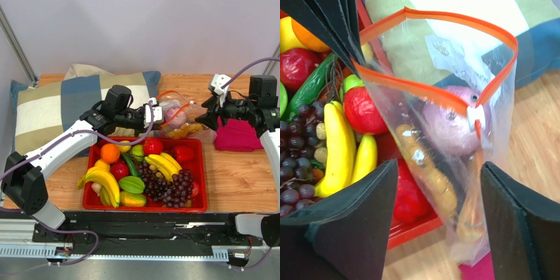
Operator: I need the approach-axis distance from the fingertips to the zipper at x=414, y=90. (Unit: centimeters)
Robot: 7 cm
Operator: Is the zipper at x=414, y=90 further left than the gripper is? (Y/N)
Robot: Y
